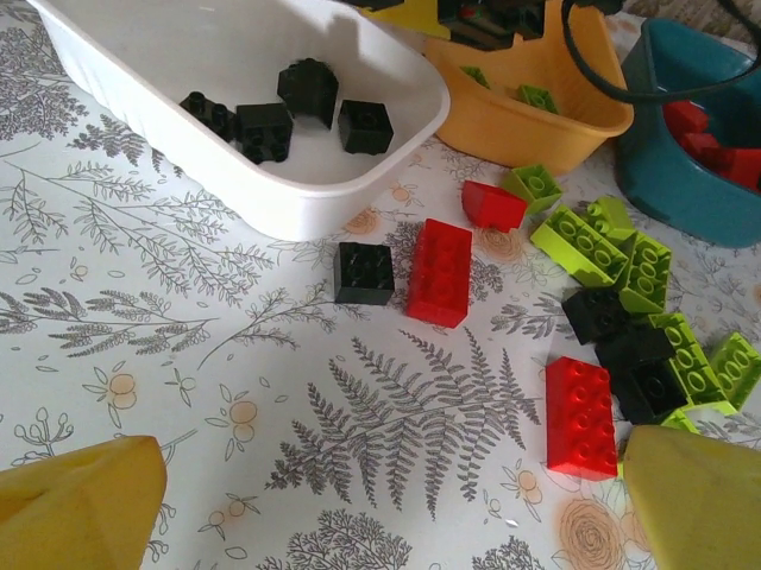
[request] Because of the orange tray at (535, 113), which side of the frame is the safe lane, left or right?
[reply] left
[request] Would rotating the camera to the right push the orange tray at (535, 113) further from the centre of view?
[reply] no
